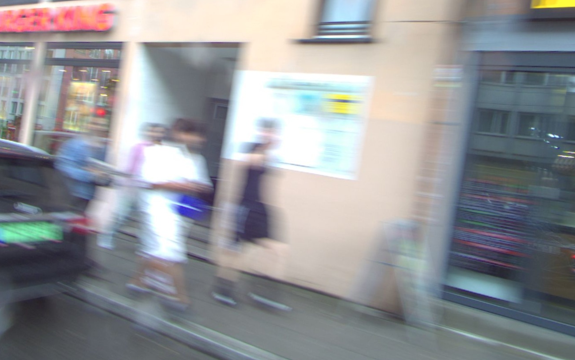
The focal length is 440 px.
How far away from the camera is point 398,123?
4.95 m

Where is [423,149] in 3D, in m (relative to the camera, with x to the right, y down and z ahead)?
(1.44, -0.32, 4.84)

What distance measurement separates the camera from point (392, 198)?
4960 millimetres

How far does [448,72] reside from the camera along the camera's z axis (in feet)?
15.2

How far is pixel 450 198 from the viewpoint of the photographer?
4.72m

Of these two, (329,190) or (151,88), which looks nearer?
(329,190)

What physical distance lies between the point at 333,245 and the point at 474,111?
6.61 ft

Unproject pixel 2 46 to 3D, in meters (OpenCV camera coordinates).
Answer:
(-5.86, -2.65, 8.41)

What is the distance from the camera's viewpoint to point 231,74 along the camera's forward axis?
27.3 feet

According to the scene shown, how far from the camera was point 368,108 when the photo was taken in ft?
16.7

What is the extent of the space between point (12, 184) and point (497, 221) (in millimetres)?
4405

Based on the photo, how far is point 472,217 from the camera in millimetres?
4662

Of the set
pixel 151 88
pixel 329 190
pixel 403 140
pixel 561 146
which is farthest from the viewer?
pixel 151 88

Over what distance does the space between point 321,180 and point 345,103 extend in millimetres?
916

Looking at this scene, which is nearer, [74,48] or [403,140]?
[403,140]

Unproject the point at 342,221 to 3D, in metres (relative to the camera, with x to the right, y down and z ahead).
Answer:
(0.62, 0.46, 5.16)

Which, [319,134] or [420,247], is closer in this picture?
[420,247]

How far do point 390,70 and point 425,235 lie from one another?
1786mm

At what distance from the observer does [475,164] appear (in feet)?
15.6

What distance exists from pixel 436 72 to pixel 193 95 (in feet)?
15.3

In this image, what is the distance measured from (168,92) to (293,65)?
289 centimetres

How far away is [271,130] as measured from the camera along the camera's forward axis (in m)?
4.26

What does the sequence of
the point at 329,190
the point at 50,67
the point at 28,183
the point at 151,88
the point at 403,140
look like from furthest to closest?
the point at 50,67
the point at 151,88
the point at 329,190
the point at 403,140
the point at 28,183
